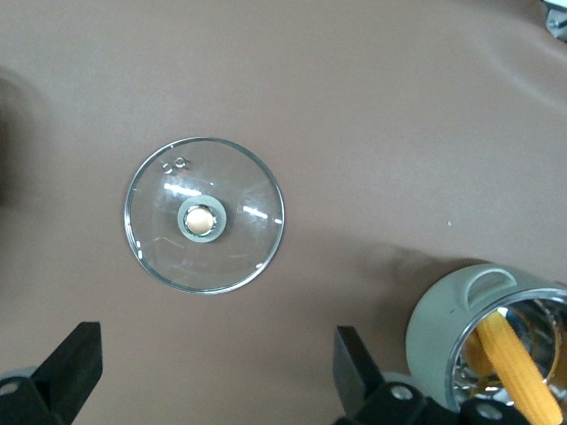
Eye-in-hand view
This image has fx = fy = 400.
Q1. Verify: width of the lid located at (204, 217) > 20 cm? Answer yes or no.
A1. yes

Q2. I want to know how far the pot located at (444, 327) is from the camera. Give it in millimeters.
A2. 522 mm

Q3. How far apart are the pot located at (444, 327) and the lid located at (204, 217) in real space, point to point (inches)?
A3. 13.9 in

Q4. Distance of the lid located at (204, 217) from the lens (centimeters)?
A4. 55.1 cm

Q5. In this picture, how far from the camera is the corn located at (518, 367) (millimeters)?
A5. 527 mm

